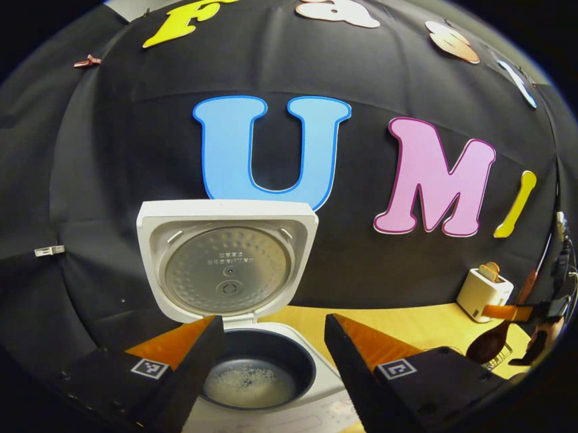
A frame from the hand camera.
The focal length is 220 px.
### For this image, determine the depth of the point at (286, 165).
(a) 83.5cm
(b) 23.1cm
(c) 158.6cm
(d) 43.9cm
d

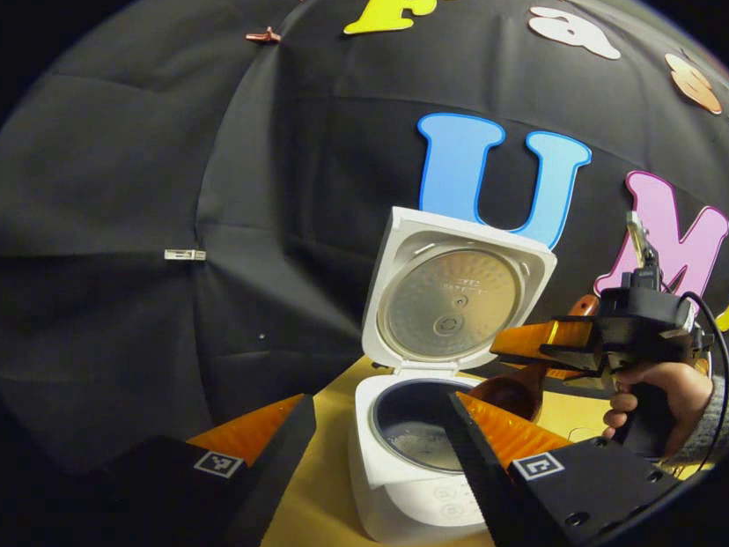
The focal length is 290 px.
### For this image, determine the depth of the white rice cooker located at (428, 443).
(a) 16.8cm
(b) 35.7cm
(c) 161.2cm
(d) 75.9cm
b

